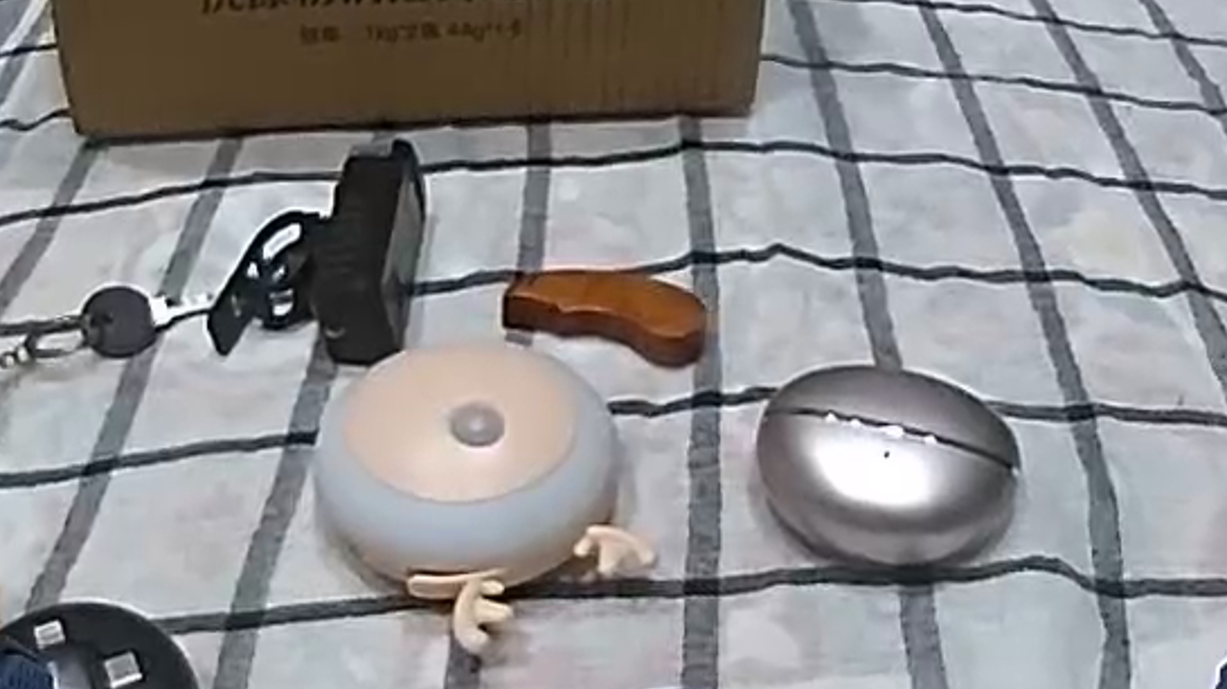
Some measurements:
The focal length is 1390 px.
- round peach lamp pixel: column 467, row 473
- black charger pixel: column 365, row 248
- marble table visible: No
